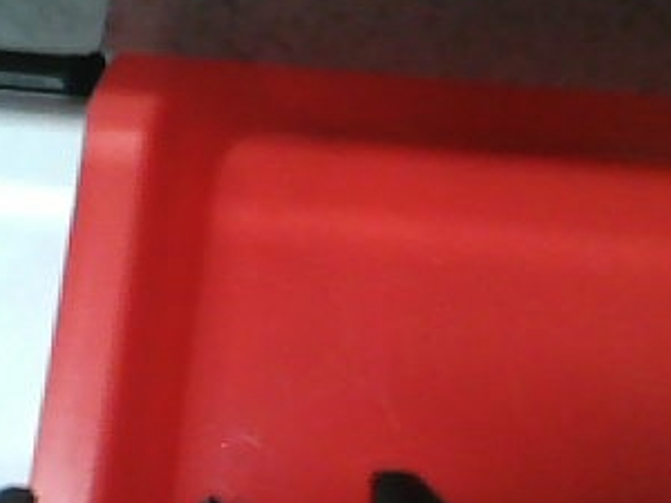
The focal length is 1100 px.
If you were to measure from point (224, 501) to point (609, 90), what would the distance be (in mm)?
109

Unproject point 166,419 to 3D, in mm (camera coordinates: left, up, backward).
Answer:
(34, -34, -221)

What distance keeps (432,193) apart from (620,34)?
7.3 cm

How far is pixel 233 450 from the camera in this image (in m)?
0.23

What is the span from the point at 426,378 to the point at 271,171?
57mm

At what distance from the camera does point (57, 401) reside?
201 millimetres

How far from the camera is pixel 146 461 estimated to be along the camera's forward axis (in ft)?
0.70

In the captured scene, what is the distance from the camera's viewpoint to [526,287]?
241 mm

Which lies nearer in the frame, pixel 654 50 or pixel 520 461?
pixel 654 50

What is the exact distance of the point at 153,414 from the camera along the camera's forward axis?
215mm

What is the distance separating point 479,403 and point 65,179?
104 millimetres

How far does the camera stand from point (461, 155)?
246mm

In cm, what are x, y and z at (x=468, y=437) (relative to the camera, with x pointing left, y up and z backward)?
(-2.7, -3.8, -23.1)

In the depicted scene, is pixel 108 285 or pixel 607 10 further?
pixel 108 285

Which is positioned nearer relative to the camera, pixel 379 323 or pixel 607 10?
pixel 607 10

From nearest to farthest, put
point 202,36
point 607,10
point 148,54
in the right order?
point 607,10, point 202,36, point 148,54

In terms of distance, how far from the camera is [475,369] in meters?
0.23

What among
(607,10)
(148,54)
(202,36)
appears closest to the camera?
(607,10)

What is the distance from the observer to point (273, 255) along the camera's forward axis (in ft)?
0.79

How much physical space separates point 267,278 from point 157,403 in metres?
0.04

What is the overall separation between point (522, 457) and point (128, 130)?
10.4 centimetres

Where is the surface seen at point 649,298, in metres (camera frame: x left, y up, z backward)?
(-0.065, -0.010, -0.242)

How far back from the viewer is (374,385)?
0.23 meters
